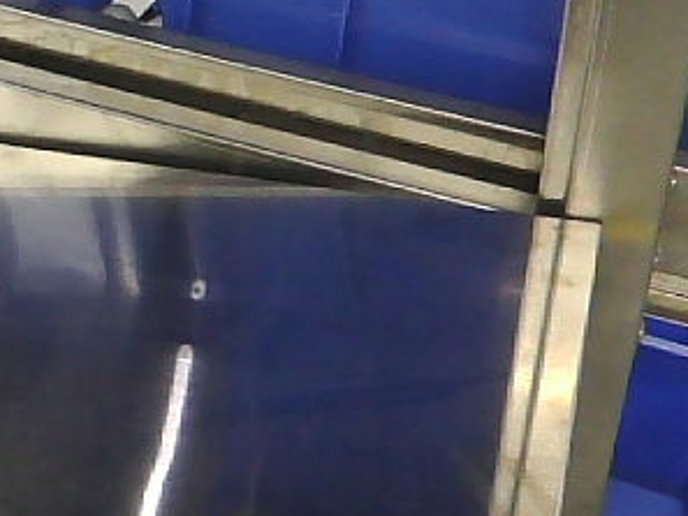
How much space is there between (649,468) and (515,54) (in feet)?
2.491

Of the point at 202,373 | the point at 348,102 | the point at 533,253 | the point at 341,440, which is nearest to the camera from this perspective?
the point at 341,440

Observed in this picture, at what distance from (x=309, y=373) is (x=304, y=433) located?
0.139ft

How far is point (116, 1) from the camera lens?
2.525 feet

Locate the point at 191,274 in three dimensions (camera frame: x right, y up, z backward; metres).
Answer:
(-0.079, -0.008, -0.589)

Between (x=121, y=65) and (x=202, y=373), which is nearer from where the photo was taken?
(x=202, y=373)

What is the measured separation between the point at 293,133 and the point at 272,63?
0.151 feet

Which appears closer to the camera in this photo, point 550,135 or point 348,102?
point 550,135

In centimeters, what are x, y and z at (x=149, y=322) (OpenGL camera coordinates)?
(-9.4, -3.1, -54.9)

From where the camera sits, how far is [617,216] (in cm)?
63.7

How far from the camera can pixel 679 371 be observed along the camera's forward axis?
125.5 cm

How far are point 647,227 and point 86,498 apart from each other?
343 mm

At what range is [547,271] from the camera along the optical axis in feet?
1.963

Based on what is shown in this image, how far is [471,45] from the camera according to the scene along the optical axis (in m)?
0.704

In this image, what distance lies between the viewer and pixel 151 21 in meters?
0.761

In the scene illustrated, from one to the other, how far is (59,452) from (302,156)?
0.278 m

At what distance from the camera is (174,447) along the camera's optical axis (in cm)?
47.2

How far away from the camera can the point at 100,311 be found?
557 mm

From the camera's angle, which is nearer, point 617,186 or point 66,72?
point 617,186

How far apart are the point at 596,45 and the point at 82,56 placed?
31.6 centimetres

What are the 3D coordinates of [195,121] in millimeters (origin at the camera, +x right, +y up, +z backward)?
(-90, 83, -694)

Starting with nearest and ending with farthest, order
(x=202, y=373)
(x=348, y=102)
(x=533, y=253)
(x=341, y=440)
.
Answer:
(x=341, y=440) < (x=202, y=373) < (x=533, y=253) < (x=348, y=102)

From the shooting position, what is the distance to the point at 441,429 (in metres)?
0.492
